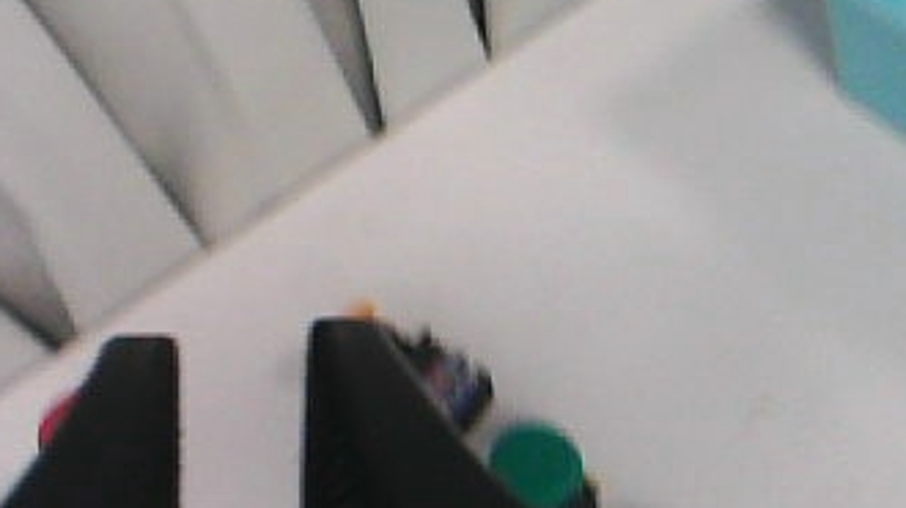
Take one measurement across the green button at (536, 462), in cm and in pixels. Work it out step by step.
Physical span ≈ 3.8 cm
Endpoints: (505, 431), (573, 499)
Span in pixels = sqrt((573 - 505)^2 + (499 - 431)^2) = 96 px
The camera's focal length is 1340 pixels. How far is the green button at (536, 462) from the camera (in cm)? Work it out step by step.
Distance from the camera = focal length * physical span / span in pixels = 1340 * 3.8 / 96 = 53.0 cm
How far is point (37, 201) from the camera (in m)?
0.659
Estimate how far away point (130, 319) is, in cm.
75.8
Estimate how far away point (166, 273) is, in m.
0.771
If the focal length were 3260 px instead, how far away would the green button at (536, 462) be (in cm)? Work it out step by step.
Distance from the camera = focal length * physical span / span in pixels = 3260 * 3.8 / 96 = 129.0 cm
